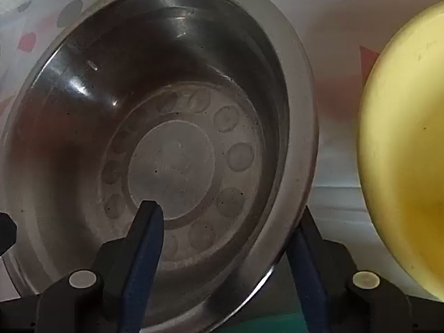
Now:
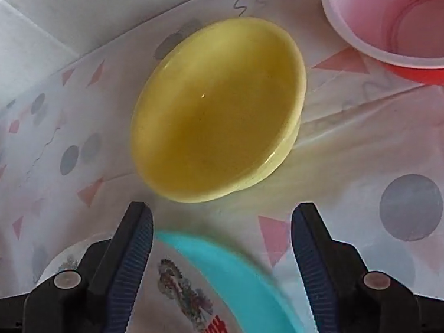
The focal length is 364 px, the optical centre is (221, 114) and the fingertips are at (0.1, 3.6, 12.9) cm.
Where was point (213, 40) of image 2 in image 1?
out of view
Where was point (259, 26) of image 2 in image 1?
out of view
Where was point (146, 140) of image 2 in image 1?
[381, 136]
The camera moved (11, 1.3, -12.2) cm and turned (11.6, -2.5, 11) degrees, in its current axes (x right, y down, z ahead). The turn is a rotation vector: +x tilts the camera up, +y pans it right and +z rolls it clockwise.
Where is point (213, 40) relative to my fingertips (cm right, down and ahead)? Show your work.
In image 1: out of view, so can't triangulate
Depth ~ 23.1 cm
Right of the camera = (x - centre x) * depth / focal length = (213 - 221) * 23.1 / 364 = -0.5 cm
Down from the camera = (y - centre y) * depth / focal length = (40 - 114) * 23.1 / 364 = -4.7 cm
From the fingertips = (right, down, depth) - fingertips = (-0.5, -4.7, 23.1) - (0.1, 3.6, 12.9) = (-0.6, -8.3, 10.2) cm
Is that point where the fingertips would close? no
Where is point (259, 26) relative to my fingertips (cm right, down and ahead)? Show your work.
In image 1: out of view, so can't triangulate
Depth ~ 20.7 cm
Right of the camera = (x - centre x) * depth / focal length = (259 - 221) * 20.7 / 364 = 2.2 cm
Down from the camera = (y - centre y) * depth / focal length = (26 - 114) * 20.7 / 364 = -5.0 cm
From the fingertips = (right, down, depth) - fingertips = (2.2, -5.0, 20.7) - (0.1, 3.6, 12.9) = (2.1, -8.6, 7.8) cm
Is that point where the fingertips would close? no
